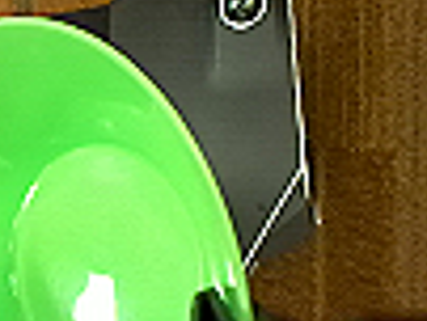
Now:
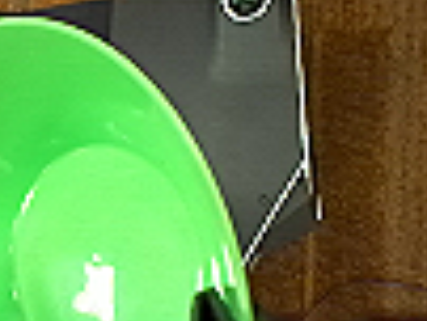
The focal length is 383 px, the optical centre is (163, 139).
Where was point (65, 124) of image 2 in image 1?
moved
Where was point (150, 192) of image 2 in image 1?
moved
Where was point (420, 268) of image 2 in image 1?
out of view
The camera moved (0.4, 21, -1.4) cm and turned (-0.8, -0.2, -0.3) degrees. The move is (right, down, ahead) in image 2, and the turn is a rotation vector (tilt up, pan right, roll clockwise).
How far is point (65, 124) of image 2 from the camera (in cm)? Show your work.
Match in image 1: it moved, so can't triangulate
Depth ≈ 18.0 cm
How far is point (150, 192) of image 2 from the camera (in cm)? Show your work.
Match in image 1: it moved, so can't triangulate
Depth ≈ 16.4 cm
